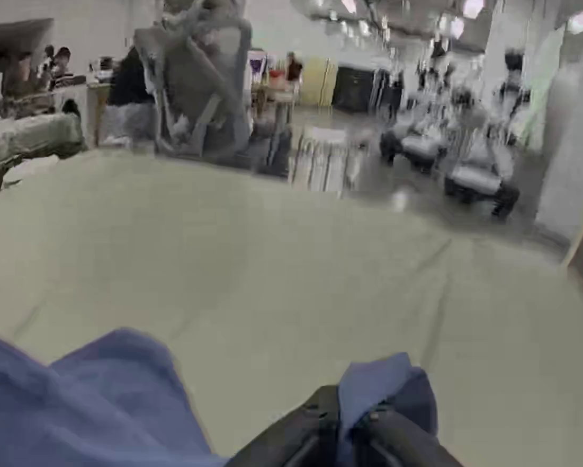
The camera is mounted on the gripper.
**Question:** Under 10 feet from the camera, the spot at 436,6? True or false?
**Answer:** false

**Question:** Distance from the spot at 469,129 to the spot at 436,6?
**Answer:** I get 15.3 feet.

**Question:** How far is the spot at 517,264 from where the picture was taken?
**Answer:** The depth is 2.2 feet.

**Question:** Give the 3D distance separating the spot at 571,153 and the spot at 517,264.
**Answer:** Roughly 7.6 feet in a straight line.

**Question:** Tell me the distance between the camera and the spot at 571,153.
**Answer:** Its depth is about 5.9 feet.

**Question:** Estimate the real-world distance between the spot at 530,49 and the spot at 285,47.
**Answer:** I get 16.5 feet.

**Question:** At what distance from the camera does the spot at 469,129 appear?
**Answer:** 9.5 feet from the camera.

